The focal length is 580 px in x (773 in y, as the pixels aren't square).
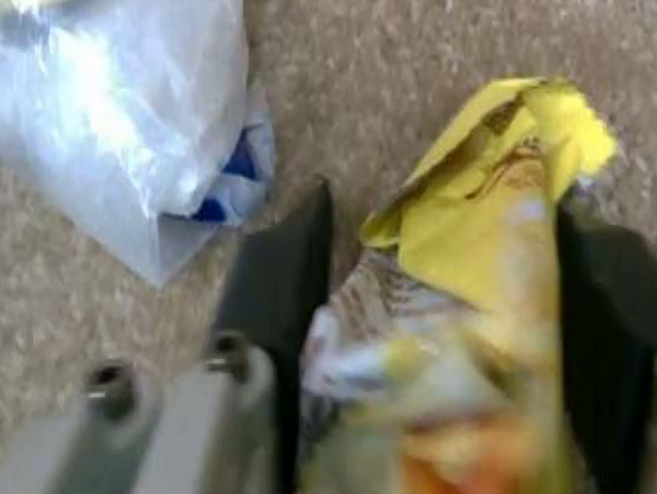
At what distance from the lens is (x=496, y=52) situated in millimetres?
172

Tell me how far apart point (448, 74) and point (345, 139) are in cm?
3.5

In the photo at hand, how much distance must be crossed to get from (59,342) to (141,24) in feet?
0.282

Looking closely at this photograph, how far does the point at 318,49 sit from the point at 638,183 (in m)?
0.102

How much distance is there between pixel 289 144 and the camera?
0.608 ft

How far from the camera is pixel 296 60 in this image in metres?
0.191

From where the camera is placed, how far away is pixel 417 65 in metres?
0.179

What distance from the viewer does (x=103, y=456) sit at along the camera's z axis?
81 millimetres

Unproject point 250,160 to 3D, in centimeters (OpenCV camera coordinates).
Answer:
(-2.2, -1.9, 17.3)

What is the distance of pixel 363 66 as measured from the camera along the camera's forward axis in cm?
18.4

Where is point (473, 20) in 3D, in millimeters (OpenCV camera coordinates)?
(45, -52, 176)

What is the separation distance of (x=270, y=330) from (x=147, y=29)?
87 mm

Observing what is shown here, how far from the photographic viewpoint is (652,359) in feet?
0.278

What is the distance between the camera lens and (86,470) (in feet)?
0.257

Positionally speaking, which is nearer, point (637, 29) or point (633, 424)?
point (633, 424)

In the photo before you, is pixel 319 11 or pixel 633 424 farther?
pixel 319 11

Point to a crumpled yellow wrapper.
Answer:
(473, 270)
